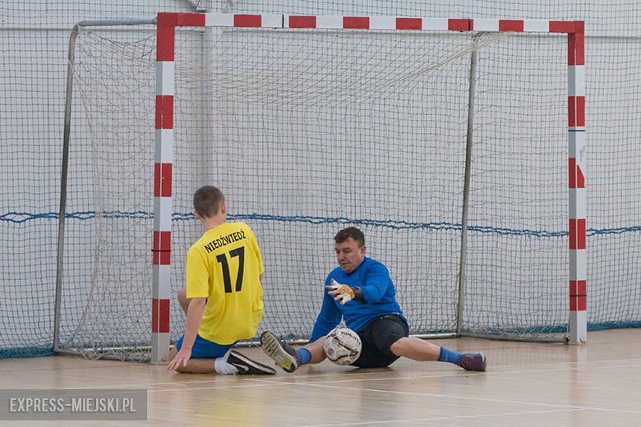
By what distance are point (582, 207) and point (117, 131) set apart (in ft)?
14.6

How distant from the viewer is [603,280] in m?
23.6

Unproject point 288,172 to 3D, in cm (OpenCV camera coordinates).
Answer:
(-34, -44, 2108)

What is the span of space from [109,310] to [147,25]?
3.59 meters

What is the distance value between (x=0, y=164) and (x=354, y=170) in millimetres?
4607

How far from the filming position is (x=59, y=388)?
12898mm

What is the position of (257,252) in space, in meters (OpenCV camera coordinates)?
(-0.48, 0.30, 14.85)

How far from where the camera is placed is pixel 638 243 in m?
23.9

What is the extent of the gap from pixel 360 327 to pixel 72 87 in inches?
211

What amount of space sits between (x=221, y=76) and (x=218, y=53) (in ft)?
0.81

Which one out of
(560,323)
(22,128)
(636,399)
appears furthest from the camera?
(560,323)

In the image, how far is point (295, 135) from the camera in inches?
833

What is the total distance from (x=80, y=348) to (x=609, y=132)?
27.5 feet

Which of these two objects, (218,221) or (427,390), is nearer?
(427,390)

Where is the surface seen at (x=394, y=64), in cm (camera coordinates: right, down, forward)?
(84, -168, 2195)

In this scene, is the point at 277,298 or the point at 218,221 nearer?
the point at 218,221

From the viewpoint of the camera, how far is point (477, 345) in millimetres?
18969

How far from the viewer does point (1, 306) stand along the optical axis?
18.6 m

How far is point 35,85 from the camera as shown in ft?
62.3

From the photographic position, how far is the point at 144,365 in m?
15.7

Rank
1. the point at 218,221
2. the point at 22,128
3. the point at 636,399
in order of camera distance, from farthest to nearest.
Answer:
the point at 22,128 > the point at 218,221 > the point at 636,399

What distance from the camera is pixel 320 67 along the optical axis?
20937mm
